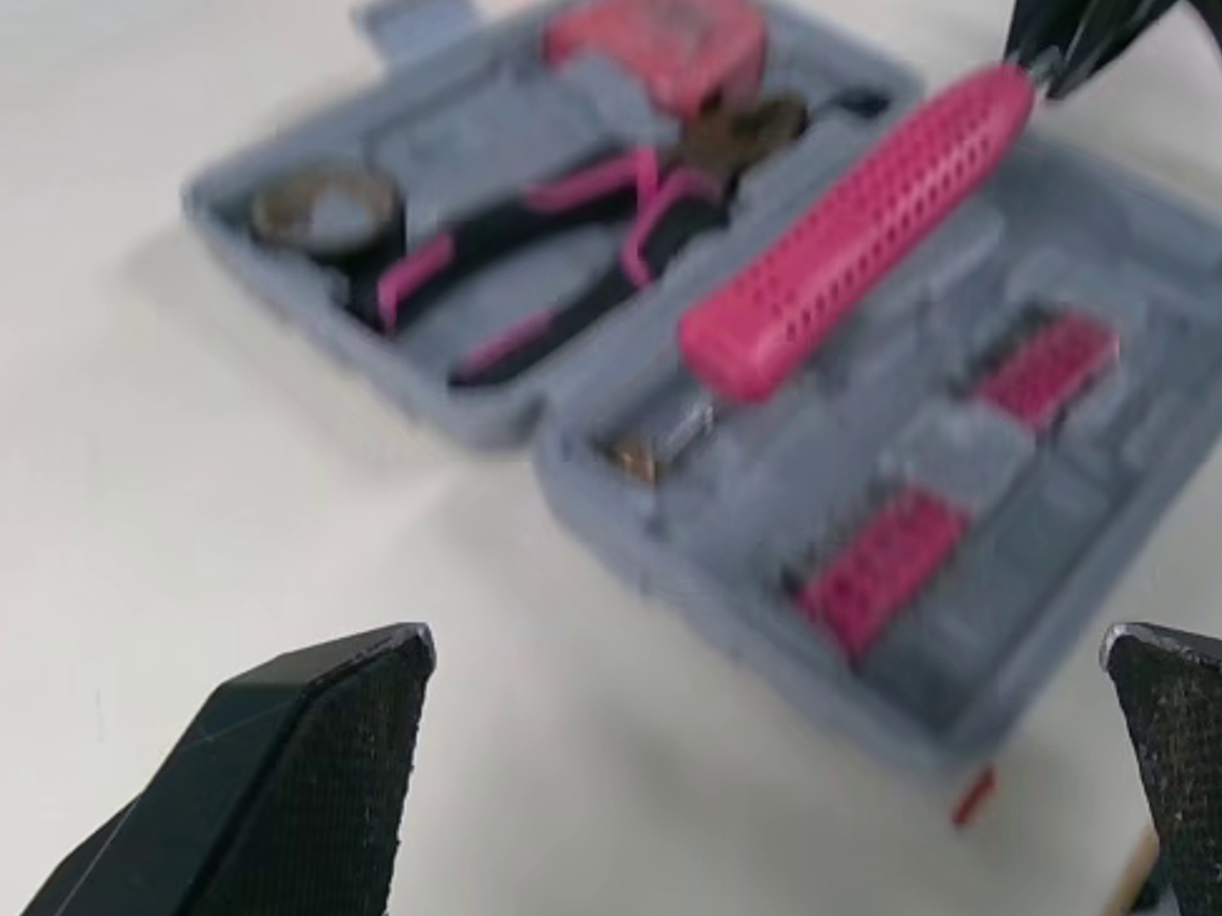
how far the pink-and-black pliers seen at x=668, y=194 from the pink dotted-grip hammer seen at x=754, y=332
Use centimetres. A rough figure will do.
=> About 10 centimetres
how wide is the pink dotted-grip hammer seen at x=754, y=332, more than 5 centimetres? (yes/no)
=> No
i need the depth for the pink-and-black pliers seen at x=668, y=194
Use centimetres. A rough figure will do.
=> About 28 centimetres
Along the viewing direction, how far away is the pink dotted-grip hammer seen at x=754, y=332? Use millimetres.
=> About 199 millimetres
